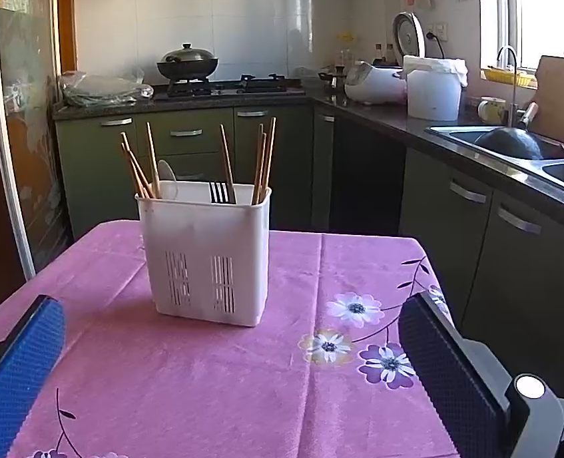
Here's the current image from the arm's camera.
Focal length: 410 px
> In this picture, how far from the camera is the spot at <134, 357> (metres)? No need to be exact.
Approximately 0.42 metres.
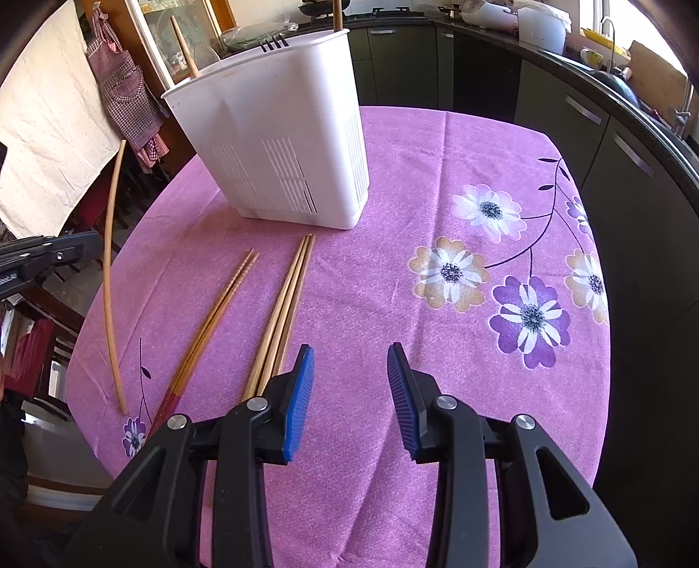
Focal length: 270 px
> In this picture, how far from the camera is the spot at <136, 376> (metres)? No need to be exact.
Approximately 0.19 metres.
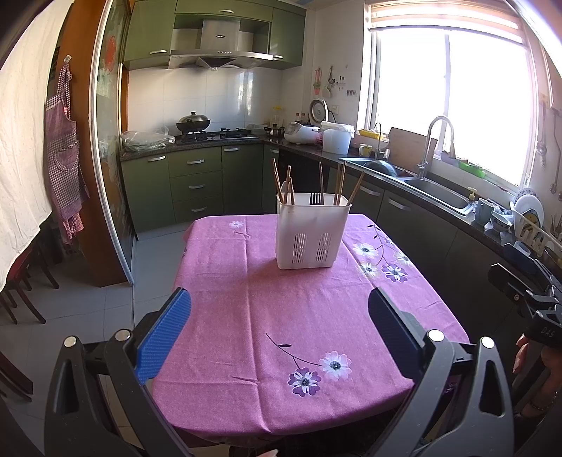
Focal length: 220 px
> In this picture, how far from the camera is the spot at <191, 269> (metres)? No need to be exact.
Approximately 0.45 metres.
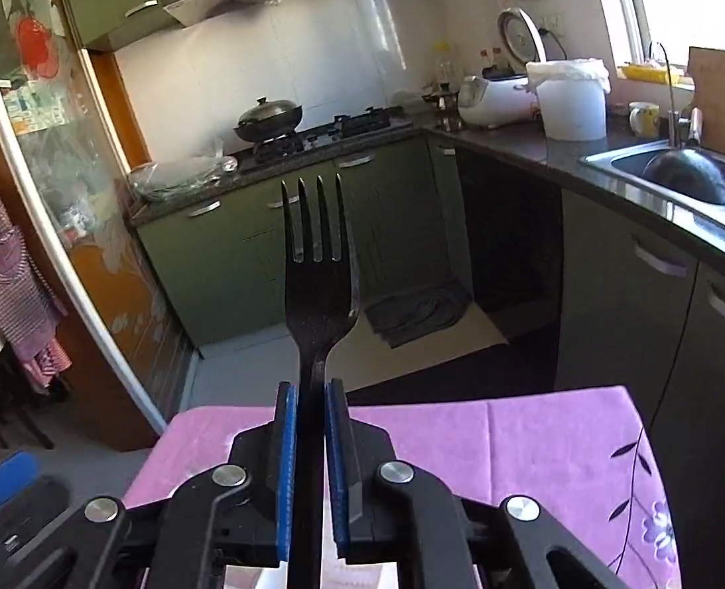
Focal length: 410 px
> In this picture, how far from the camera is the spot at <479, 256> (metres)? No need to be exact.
Approximately 1.52 metres.
